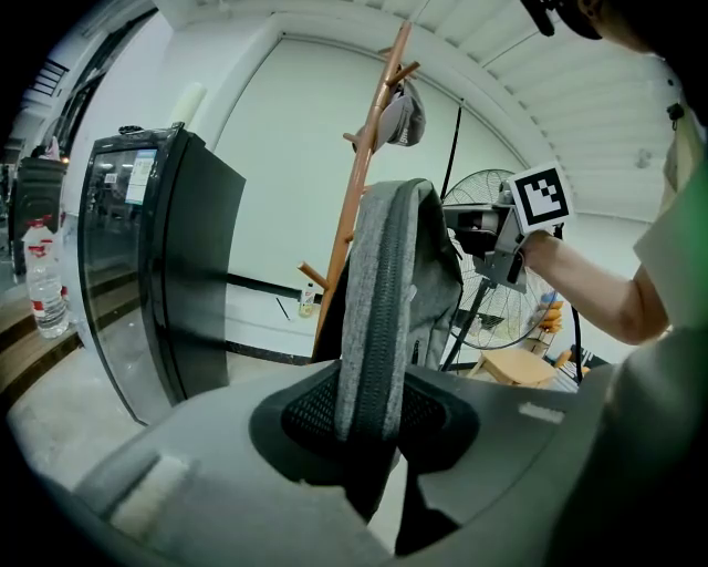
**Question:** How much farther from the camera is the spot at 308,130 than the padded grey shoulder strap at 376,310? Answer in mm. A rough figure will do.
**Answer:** Depth difference is 779 mm.

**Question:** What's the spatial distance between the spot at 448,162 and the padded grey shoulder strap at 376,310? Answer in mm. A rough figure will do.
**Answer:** That's roughly 1601 mm.

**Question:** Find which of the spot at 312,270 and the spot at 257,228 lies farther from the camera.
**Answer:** The farther one is the spot at 257,228.

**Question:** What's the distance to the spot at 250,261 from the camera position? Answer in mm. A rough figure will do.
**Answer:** 1028 mm.

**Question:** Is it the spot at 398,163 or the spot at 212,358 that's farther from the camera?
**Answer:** The spot at 398,163 sits farther back.

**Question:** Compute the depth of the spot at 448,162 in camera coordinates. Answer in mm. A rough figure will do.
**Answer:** Approximately 1097 mm.

